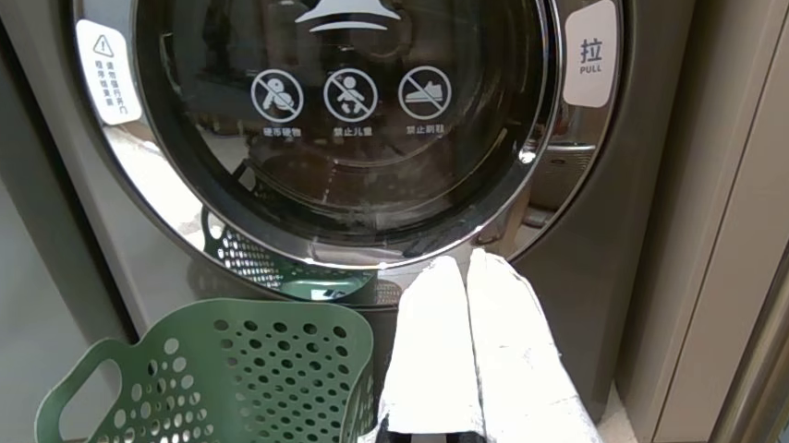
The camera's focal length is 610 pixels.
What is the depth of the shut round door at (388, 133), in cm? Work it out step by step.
Physical span ≈ 51.4 cm
Edges: (104, 133), (604, 133)
Apparent span = 604 - 104 = 500 px
Depth = focal length · physical span / apparent span = 610 · 51.4 / 500 = 62.7 cm
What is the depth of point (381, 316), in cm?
76.1
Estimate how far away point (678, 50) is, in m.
0.595
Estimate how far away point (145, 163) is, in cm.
64.2
